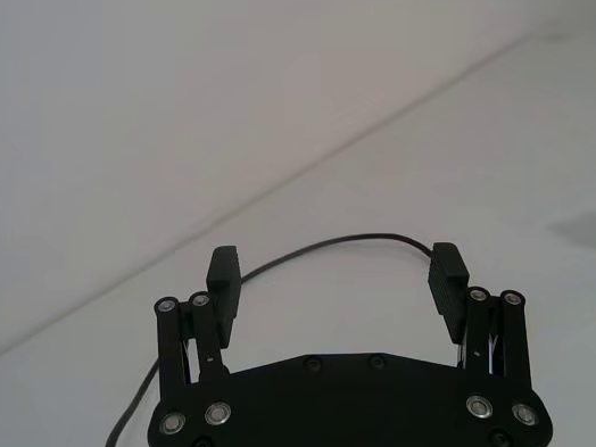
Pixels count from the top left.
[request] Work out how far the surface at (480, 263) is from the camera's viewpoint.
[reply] 30.6cm
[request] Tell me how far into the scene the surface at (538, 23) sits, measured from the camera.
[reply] 73.4cm
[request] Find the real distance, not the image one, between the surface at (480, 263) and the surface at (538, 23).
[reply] 63.3cm
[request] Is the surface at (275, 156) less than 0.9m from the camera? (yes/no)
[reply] yes
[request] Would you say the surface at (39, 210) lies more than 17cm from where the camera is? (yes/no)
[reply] yes
